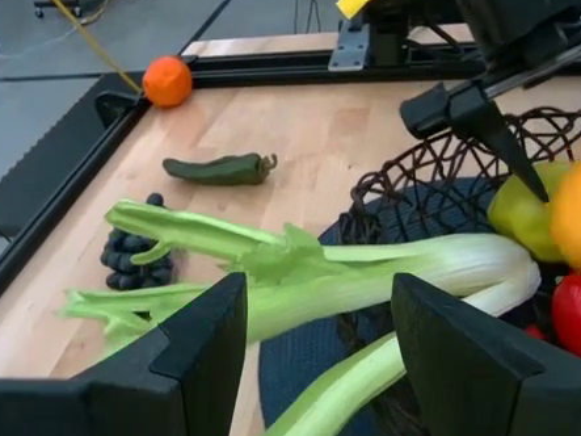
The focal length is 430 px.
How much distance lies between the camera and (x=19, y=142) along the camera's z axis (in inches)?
96.15

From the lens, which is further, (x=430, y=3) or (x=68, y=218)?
(x=430, y=3)

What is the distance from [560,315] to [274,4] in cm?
350.6

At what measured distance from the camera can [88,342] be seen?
0.369 meters

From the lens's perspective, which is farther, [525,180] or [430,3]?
[430,3]

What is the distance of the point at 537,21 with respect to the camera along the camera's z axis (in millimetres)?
248

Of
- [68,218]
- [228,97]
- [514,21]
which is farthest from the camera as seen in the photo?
[228,97]

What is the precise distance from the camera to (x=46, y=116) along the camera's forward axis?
8.587ft

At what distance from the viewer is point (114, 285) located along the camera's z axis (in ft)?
1.249

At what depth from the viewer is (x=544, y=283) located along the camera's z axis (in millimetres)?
307

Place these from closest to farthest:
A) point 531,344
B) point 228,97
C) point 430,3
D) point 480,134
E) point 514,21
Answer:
1. point 531,344
2. point 514,21
3. point 480,134
4. point 430,3
5. point 228,97

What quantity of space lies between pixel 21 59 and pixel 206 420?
419.4 centimetres

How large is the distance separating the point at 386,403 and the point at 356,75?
49.7 centimetres

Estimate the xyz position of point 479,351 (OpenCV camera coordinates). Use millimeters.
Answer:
(29, 21, 67)

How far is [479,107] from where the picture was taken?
269 mm

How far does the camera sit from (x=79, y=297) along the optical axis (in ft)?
0.667

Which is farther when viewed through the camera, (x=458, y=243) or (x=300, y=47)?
(x=300, y=47)

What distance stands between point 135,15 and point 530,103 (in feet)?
12.990

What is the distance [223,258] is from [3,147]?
9.215 feet

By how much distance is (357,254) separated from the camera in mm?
226

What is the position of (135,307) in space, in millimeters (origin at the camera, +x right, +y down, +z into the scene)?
(-73, 42, 197)

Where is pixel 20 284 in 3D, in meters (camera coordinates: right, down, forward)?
(-0.282, 0.069, 0.431)

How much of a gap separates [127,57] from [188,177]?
3.005 m
